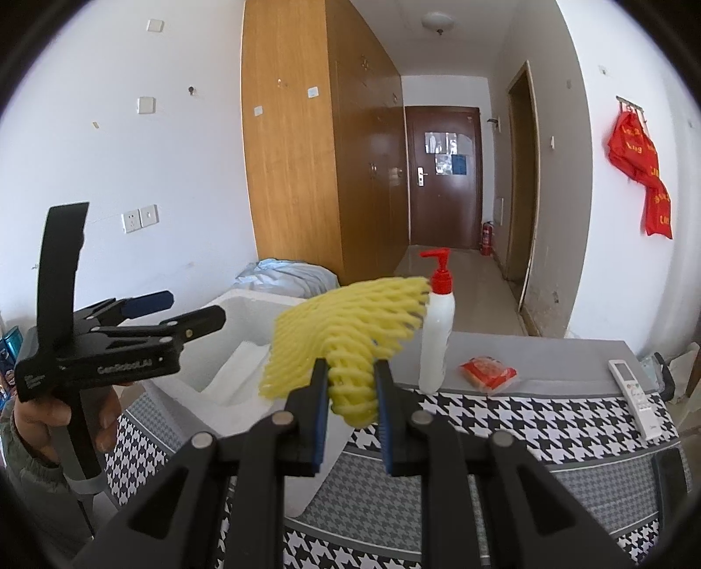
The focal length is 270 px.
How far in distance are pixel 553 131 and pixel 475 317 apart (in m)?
1.481

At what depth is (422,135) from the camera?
3.065 m

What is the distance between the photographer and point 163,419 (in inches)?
12.33

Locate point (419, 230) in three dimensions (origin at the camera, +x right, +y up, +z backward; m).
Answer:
(0.980, 0.966, -3.671)

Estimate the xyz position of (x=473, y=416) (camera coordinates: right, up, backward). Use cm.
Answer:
(16.4, -15.7, -30.7)

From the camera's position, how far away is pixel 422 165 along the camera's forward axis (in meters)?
3.260

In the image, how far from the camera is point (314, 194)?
1.357 m

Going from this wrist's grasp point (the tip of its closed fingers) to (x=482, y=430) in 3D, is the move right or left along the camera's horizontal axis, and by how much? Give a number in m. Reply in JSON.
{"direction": "right", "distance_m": 0.167}

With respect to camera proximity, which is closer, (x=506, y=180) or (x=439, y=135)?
(x=506, y=180)

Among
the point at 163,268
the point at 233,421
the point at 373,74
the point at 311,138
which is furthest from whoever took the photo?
the point at 373,74

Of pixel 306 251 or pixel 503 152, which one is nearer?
pixel 306 251

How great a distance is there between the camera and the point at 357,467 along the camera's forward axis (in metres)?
0.261

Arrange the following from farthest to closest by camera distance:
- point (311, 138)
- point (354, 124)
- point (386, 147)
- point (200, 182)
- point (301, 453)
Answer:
point (386, 147)
point (354, 124)
point (311, 138)
point (200, 182)
point (301, 453)

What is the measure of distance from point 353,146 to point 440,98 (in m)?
2.507

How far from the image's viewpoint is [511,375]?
1.099 feet

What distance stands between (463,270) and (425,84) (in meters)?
2.625

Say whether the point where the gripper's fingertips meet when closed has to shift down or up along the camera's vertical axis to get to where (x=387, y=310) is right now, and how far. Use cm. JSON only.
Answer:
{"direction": "up", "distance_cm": 3.1}

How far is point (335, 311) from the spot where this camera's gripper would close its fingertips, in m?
0.032

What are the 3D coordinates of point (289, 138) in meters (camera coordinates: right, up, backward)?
(-0.334, 0.871, -1.248)

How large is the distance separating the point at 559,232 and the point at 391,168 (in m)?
1.727

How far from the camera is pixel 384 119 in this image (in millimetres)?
2071

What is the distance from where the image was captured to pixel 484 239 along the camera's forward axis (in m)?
3.208

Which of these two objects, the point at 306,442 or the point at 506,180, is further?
the point at 506,180

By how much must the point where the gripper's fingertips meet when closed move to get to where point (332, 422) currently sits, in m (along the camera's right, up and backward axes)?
(-0.019, -0.085, -0.114)

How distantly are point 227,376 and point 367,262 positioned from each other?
1688 mm

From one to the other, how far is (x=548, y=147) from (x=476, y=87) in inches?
92.07

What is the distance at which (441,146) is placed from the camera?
304.9 cm
